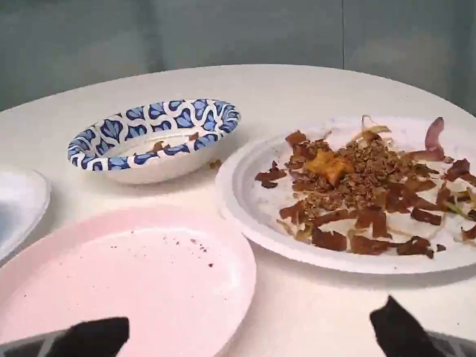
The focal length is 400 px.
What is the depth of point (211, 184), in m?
0.381
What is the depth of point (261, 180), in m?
0.367
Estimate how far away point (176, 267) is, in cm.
27.7
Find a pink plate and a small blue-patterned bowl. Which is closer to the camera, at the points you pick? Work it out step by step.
Pink plate: at (173, 270), depth ≈ 27.5 cm
Small blue-patterned bowl: at (162, 124), depth ≈ 48.3 cm
Comparison: 27.5 < 48.3
Closer to the camera: pink plate
